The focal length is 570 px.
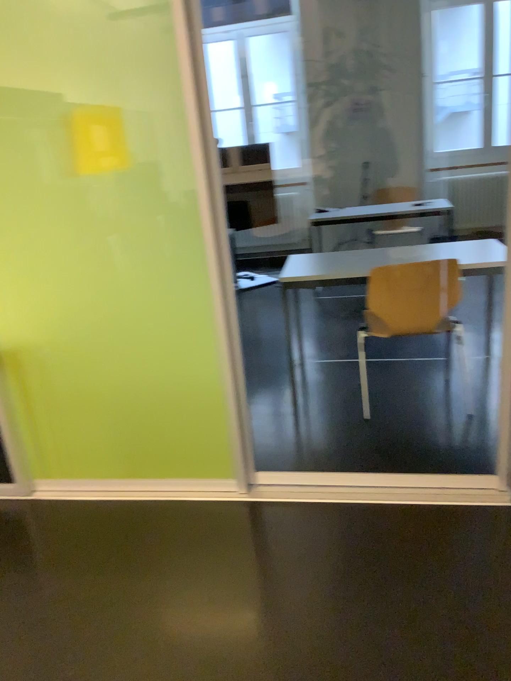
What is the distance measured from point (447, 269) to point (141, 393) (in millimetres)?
1595

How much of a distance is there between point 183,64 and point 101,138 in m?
0.40

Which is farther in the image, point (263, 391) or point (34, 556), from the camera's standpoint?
point (263, 391)

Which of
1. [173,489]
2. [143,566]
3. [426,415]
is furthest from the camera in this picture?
[426,415]

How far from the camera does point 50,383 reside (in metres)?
2.42

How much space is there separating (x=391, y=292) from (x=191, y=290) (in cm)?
108

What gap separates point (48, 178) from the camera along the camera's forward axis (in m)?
2.11

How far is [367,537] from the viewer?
6.83 feet

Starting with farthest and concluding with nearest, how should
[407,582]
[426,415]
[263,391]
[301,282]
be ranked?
[263,391] → [301,282] → [426,415] → [407,582]

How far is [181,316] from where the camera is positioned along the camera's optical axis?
7.27ft

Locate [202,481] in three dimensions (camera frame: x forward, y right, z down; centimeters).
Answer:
(244, -22, 64)

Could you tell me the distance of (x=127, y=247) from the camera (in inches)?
85.0

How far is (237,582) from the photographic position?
1.93 m

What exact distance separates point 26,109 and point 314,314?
3.02 metres

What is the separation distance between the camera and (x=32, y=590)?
2006 millimetres

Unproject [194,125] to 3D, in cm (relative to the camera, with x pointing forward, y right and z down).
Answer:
(196, -21, -72)

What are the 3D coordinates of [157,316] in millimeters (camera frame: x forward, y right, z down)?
(2232, -383, -65)

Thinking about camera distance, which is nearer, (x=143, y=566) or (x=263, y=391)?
(x=143, y=566)

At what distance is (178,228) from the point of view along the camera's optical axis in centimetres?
211

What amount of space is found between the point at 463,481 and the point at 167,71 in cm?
190

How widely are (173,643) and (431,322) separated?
1850 millimetres

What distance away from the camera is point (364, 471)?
8.00 ft

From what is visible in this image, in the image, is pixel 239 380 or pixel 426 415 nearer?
pixel 239 380
